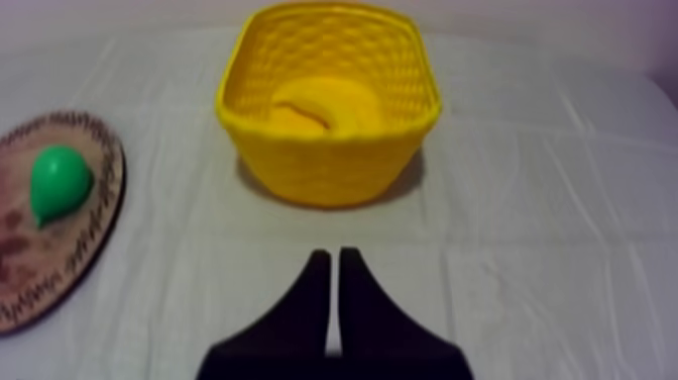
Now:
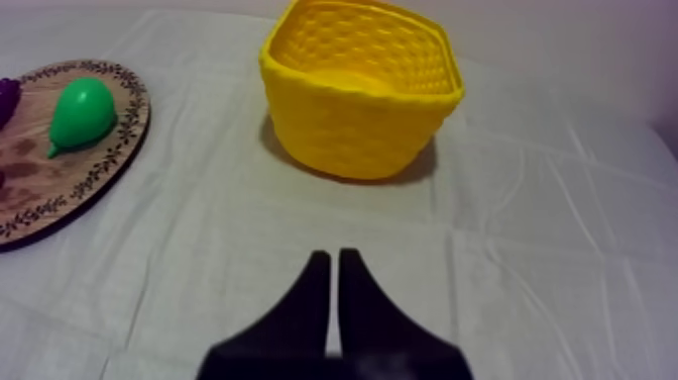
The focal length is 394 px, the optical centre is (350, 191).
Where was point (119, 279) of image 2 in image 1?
[126, 349]
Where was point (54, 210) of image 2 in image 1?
[52, 287]
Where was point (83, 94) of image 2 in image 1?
[53, 165]
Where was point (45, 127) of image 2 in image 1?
[28, 197]
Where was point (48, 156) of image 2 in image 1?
[37, 226]
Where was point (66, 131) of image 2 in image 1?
[46, 204]
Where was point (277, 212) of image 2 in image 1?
[265, 256]
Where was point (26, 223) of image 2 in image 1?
[30, 305]
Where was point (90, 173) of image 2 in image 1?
[78, 242]
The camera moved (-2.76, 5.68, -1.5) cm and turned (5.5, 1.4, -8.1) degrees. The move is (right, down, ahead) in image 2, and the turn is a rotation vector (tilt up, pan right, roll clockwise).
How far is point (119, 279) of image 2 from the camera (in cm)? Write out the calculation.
In image 1: (126, 349)
Lens distortion: too large to triangulate
Depth ≈ 26.0 cm
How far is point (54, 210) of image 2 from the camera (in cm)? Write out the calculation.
In image 1: (52, 287)
Lens distortion: too large to triangulate
Depth ≈ 27.4 cm
